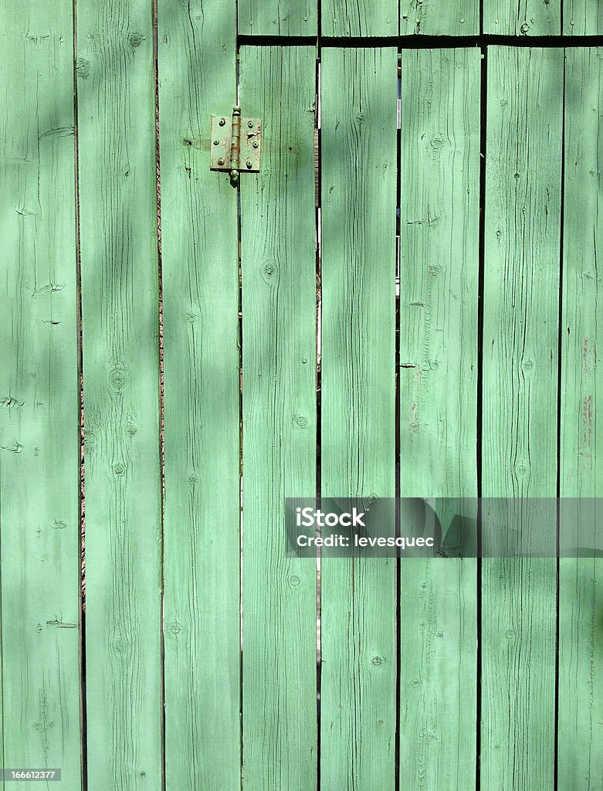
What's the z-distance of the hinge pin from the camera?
In camera coordinates, the hinge pin has a depth of 1.74 metres.
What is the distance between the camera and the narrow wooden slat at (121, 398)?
From the viewpoint of this photo, the narrow wooden slat at (121, 398) is 1.78 metres away.
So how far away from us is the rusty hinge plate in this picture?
Looking through the camera, the rusty hinge plate is about 1.76 metres away.
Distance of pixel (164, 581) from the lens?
The distance from the camera to pixel (164, 581) is 1.79 metres.
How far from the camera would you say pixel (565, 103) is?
From where the picture was taken, pixel (565, 103) is about 1.76 metres away.
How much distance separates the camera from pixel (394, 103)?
In this image, the depth of pixel (394, 103) is roughly 1.75 metres.
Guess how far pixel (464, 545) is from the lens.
The distance from the camera to pixel (464, 545) is 1.79 metres.
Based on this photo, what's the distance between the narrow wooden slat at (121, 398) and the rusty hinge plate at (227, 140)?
In the real scene, the narrow wooden slat at (121, 398) and the rusty hinge plate at (227, 140) are separated by 0.50 metres, point to point.
